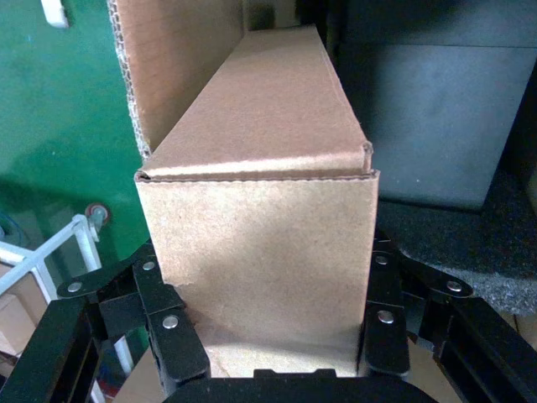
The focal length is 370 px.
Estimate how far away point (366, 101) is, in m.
0.354
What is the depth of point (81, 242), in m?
1.218
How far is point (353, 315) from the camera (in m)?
0.102
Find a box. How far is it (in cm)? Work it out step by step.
Pixel: (258, 178)
Endpoints: (142, 204), (376, 200)
Size in the image = sqrt((376 - 142)^2 + (204 - 200)^2) = 234 px
True size: about 5.9 cm
Distance = focal length * true size / size in the image = 370 * 5.9 / 234 = 9.3 cm
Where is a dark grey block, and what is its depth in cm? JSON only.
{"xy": [434, 96], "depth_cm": 32.5}
